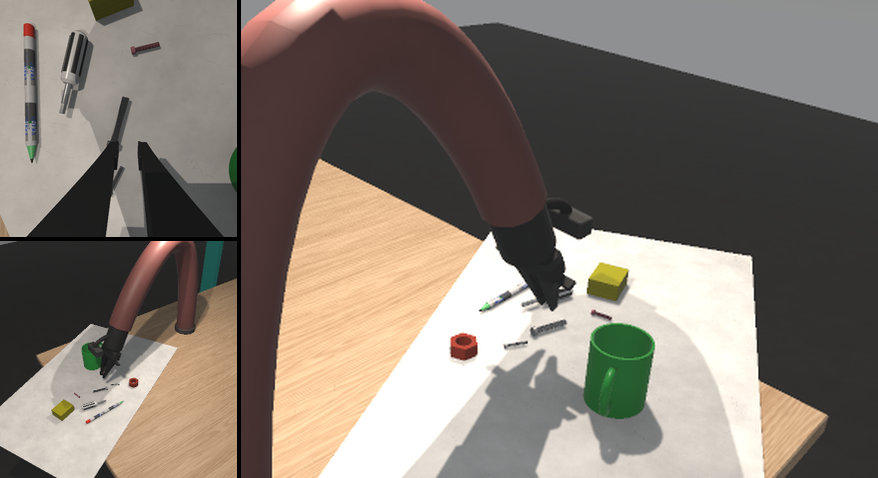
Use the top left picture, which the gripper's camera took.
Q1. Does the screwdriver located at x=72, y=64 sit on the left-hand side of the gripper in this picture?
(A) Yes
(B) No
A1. (A) Yes

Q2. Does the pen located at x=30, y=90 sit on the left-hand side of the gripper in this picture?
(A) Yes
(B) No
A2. (A) Yes

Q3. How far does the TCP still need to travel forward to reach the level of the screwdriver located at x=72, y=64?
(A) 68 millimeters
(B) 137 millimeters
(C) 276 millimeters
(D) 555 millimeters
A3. (A) 68 millimeters

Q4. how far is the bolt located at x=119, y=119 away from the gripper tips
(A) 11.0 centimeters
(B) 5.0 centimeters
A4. (B) 5.0 centimeters

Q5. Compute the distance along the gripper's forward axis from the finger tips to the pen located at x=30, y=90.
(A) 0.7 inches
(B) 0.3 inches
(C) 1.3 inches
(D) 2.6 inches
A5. (D) 2.6 inches

